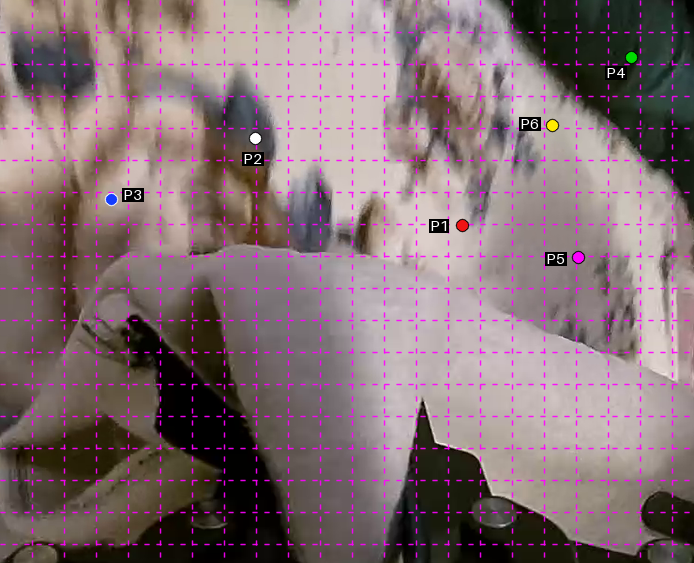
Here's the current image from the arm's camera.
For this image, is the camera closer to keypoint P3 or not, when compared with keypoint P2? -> Yep.
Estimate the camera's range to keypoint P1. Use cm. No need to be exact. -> 43 centimeters.
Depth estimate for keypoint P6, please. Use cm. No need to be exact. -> 56 centimeters.
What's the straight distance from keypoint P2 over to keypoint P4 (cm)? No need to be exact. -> 49 centimeters.
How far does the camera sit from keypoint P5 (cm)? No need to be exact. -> 54 centimeters.
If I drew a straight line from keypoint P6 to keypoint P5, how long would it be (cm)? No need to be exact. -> 14 centimeters.
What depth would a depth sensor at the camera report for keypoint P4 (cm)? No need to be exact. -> 58 centimeters.
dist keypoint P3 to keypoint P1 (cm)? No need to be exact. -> 26 centimeters.
